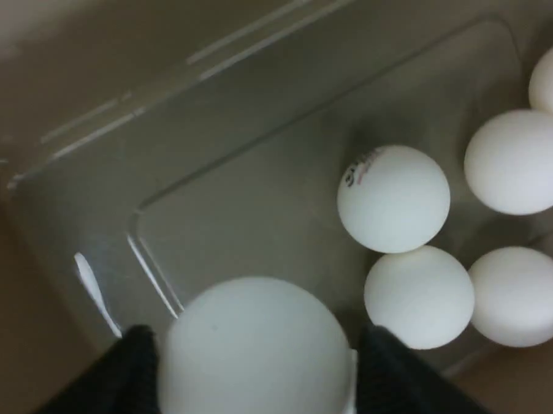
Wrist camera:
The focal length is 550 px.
How wide do my fingers need to spread to hold the white ball near <395, 193>?
=> approximately 4.0 centimeters
Please report the distance between the lens and the white ball near <395, 193>.
=> approximately 19.2 centimeters
